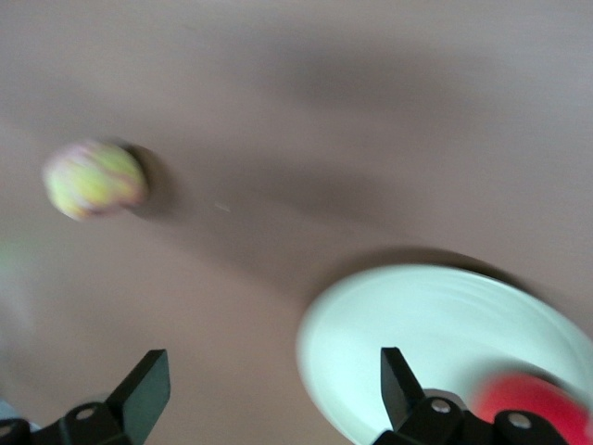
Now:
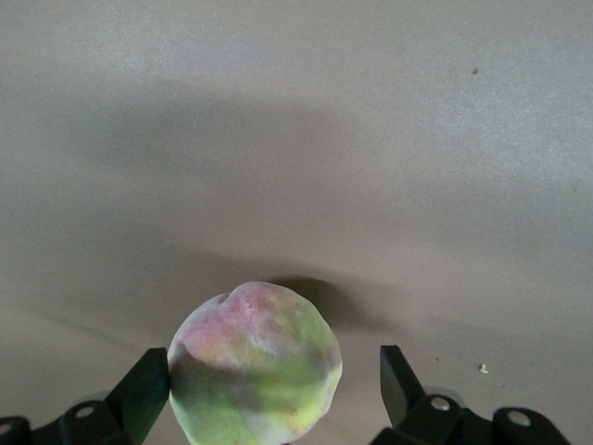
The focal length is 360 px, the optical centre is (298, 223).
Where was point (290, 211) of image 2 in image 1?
[125, 107]
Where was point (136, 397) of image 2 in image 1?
on the gripper
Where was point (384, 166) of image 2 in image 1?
[159, 82]
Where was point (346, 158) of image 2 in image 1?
[143, 77]
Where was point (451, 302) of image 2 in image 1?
[202, 164]
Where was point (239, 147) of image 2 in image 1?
[99, 70]
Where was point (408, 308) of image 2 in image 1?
[183, 166]
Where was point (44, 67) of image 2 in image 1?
[15, 22]
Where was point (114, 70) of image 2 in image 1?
[43, 25]
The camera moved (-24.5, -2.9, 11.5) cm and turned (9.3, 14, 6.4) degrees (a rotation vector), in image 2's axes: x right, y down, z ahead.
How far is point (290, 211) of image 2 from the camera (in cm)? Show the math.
Match in image 1: (125, 107)
Lens distortion: small
With the camera's turn undone = (125, 107) rotated by (-9.3, -14, -6.4) degrees = (-2, 183)
Disparity in x = -2 - 290 = -292 px
Pixels from centre = -2 - 298 = -300 px
Depth = (focal length · move right - pixels from centre · move ahead) / disparity = (360 · (-24.5) - (-300) · 11.5) / (-292) = (-8820 - (-3450)) / (-292) = -5370 / (-292) = 18.4 cm
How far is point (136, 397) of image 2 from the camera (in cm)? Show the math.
Match in image 1: it moves with the camera, so can't triangulate
Depth by eye ≈ 11.9 cm
